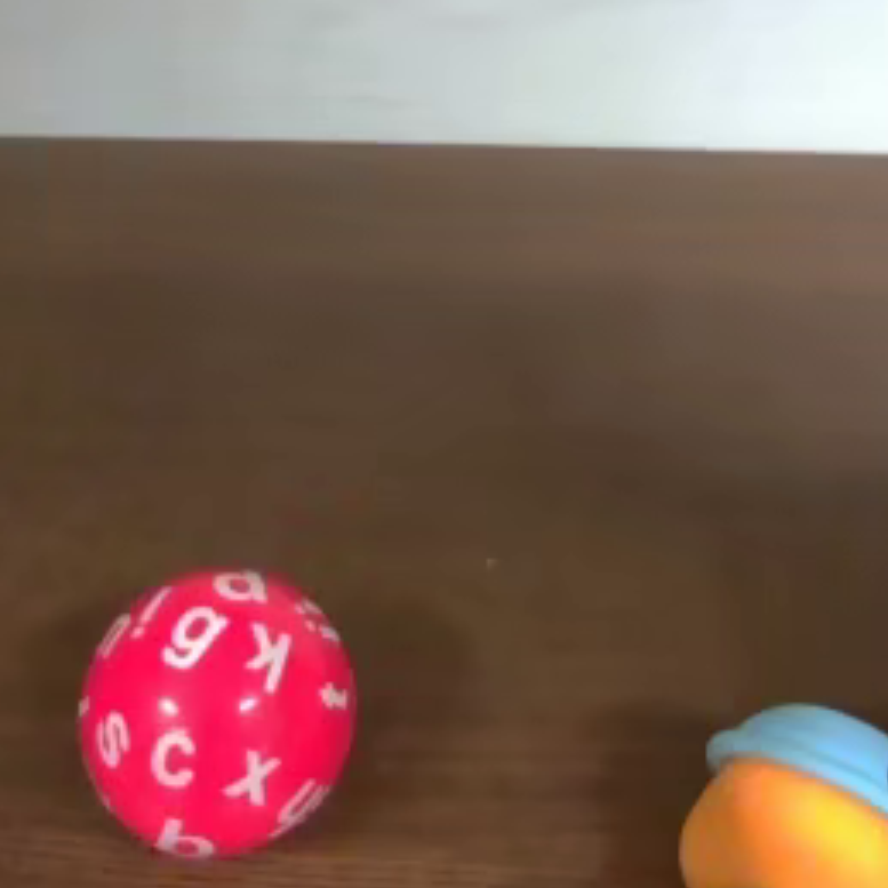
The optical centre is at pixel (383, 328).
[request] Estimate the offset from the camera to the ball in cm, expressed along x right, y forward, z up.
[reply] (-3.5, 23.9, -7.6)
